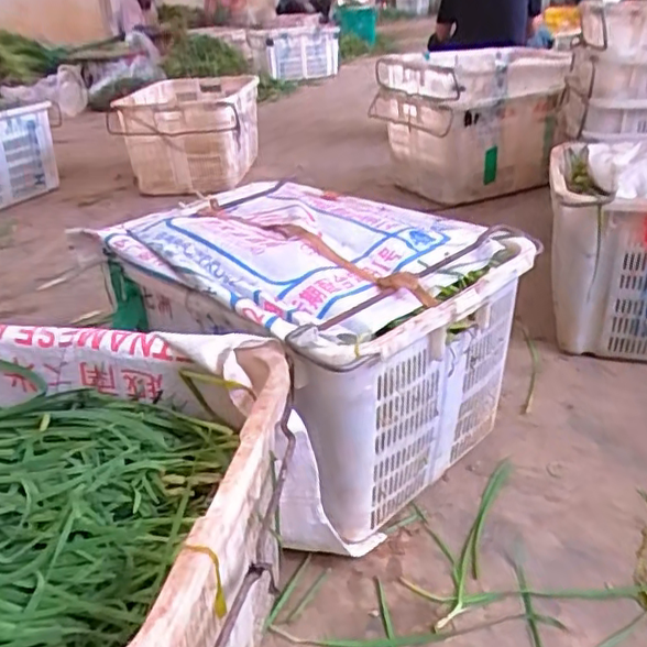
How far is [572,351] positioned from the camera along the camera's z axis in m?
1.47

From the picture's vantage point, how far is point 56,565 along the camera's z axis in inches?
24.37

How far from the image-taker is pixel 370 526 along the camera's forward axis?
979 millimetres

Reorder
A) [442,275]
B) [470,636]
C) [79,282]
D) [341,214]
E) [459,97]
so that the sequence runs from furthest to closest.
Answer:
[459,97] > [79,282] > [341,214] > [442,275] > [470,636]

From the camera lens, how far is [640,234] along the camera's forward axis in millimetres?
1318

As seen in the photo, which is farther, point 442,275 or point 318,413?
point 442,275

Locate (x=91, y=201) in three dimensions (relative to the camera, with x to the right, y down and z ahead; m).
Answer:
(-0.920, -0.483, 2.630)

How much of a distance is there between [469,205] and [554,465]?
178.5 cm

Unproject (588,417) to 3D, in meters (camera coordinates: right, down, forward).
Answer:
(0.517, 0.184, 1.284)

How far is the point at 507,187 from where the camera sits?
2.77 meters

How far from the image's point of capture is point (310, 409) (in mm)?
883

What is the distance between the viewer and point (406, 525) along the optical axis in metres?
1.03

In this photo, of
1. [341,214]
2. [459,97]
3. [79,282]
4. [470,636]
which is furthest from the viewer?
[459,97]

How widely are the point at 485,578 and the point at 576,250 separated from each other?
74.4cm

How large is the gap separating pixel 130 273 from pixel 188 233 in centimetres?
11.5

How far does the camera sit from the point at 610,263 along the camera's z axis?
4.436ft

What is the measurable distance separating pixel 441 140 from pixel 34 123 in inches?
59.80

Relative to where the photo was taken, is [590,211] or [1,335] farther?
[590,211]

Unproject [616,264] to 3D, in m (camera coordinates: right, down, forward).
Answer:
(0.601, -0.121, 1.351)

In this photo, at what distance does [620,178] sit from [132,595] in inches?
47.70

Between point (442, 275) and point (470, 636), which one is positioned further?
point (442, 275)

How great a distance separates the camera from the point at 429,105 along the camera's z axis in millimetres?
2723

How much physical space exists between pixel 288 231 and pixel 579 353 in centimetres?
75.9
